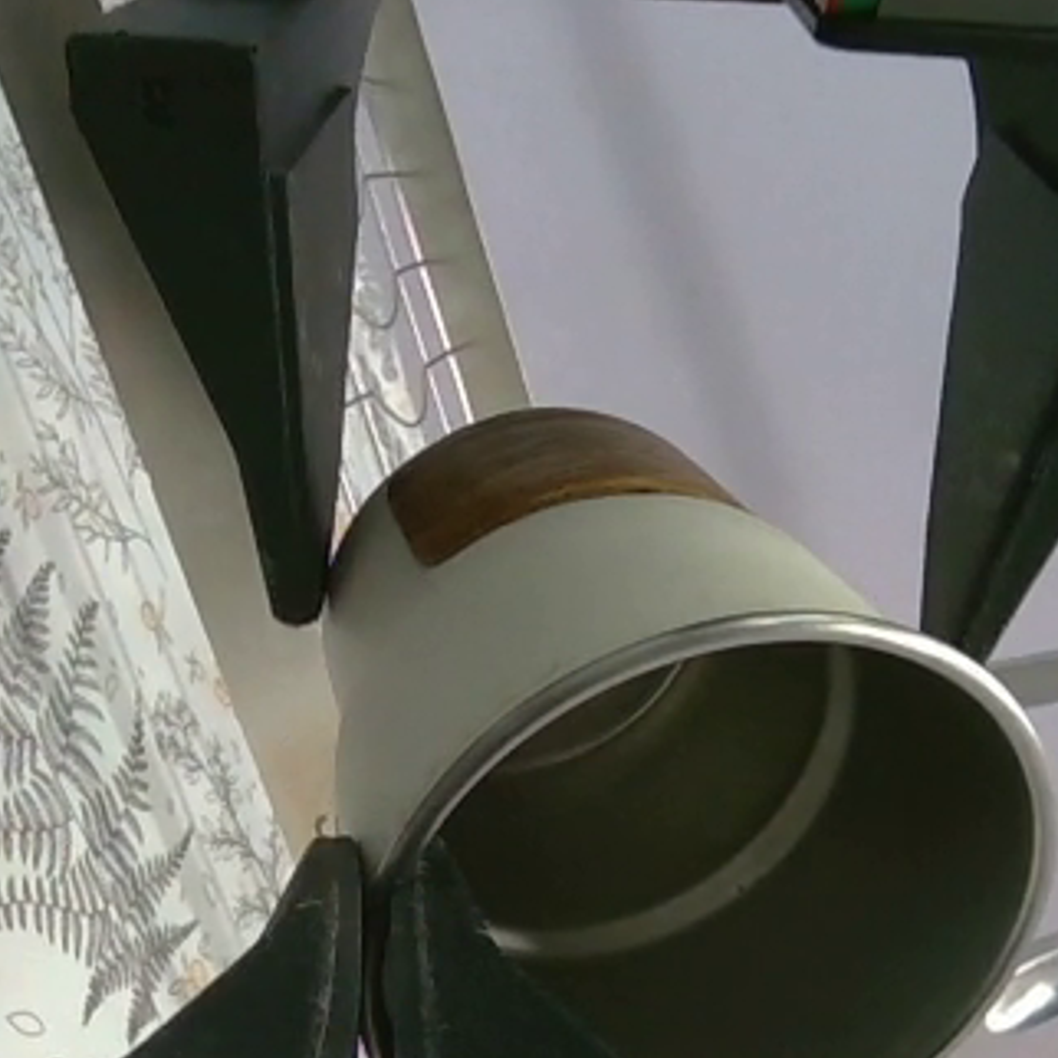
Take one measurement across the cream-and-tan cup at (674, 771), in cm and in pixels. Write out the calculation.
True size ≈ 10.1 cm
Edges: (346, 537), (990, 997)
Apparent size = √((990 − 346)² + (997 − 537)²) = 791 px
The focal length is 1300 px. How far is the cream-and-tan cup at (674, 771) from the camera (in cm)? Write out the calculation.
Depth = focal length × true size / apparent size = 1300 × 10.1 / 791 = 16.6 cm
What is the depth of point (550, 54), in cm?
61.0
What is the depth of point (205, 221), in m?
0.153
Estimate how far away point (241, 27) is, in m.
0.146
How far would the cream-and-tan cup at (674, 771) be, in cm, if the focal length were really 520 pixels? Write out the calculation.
Depth = focal length × true size / apparent size = 520 × 10.1 / 791 = 6.6 cm
